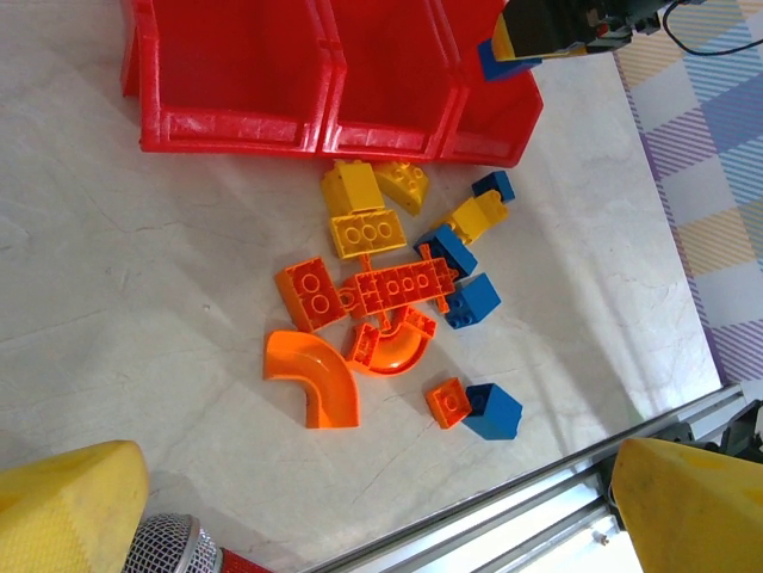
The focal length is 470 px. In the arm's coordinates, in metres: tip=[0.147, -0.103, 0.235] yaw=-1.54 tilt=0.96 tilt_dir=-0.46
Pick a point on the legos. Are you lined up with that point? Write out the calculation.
Legos: at (394, 287)
Spot straight below the gripper: (160, 462)
Error right in the picture ~ 0.150 m
Error up in the picture ~ 0.129 m
Picture right, in the arm's axes = (cos(yaw), sin(yaw)) = (cos(-1.54), sin(-1.54)) = (0.031, -1.000)
Picture up, in the arm's axes = (-sin(yaw), cos(yaw)) = (1.000, 0.031)
Move = error right * picture right + error up * picture up = 0.150 * (0.031, -1.000) + 0.129 * (1.000, 0.031) = (0.134, -0.146) m
Target = tip + move = (0.147, -0.103) + (0.134, -0.146) = (0.281, -0.249) m
Distance to move = sqrt(0.134**2 + (-0.146)**2) = 0.198 m
Lined up (within 0.02 m)? 0.198 >= 0.02, so no
